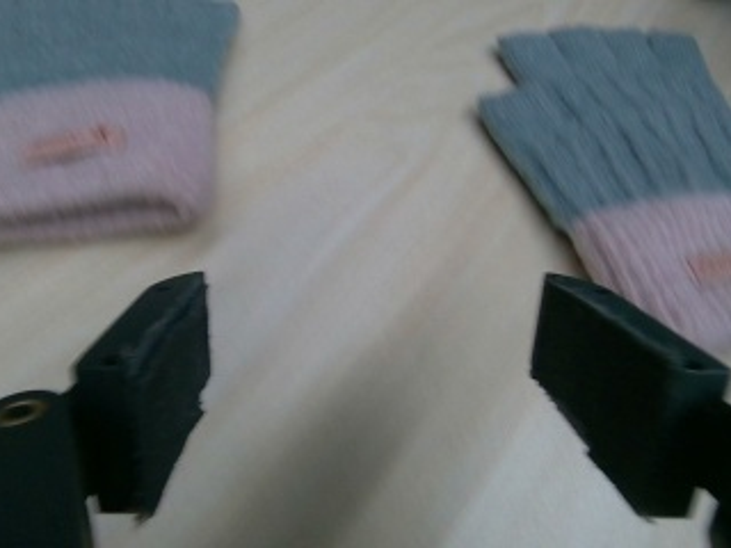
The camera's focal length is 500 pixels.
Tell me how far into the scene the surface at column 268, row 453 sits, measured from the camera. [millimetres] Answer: 132
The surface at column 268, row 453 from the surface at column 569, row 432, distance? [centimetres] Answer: 8.7
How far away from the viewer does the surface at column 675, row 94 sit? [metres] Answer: 0.219
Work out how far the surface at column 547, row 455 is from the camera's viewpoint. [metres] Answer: 0.144
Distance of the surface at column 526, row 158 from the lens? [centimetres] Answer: 18.8
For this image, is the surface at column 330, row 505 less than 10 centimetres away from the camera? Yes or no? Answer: no
